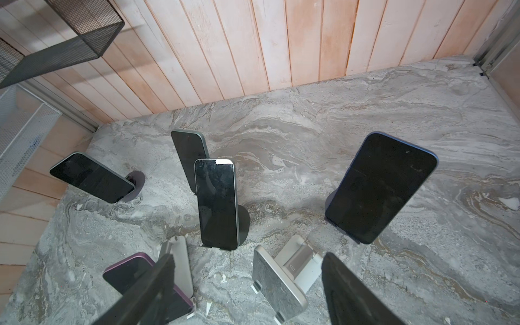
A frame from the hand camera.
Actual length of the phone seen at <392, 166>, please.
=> 14.5cm
